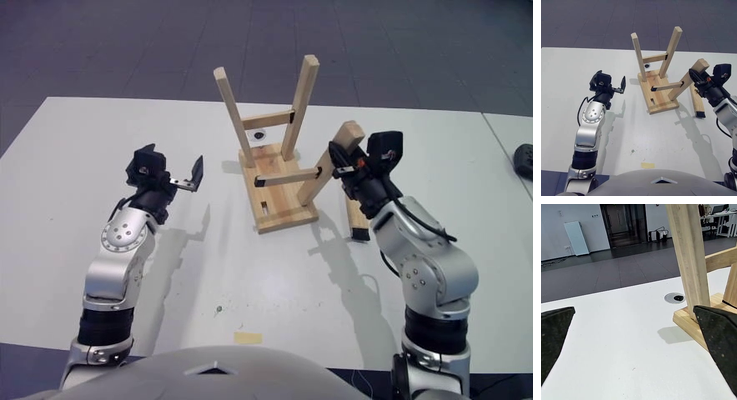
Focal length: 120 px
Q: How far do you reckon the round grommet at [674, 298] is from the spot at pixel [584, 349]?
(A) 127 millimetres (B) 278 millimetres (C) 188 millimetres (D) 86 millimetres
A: (B)
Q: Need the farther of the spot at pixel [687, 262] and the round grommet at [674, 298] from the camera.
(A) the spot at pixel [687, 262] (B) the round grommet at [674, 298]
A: (B)
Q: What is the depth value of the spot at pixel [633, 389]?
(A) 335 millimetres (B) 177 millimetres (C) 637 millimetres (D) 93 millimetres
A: (B)
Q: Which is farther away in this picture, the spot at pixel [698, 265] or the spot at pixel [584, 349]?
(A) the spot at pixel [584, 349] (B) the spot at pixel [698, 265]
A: (A)
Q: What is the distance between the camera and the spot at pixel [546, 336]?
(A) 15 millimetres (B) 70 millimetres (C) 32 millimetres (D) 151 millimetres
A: (B)
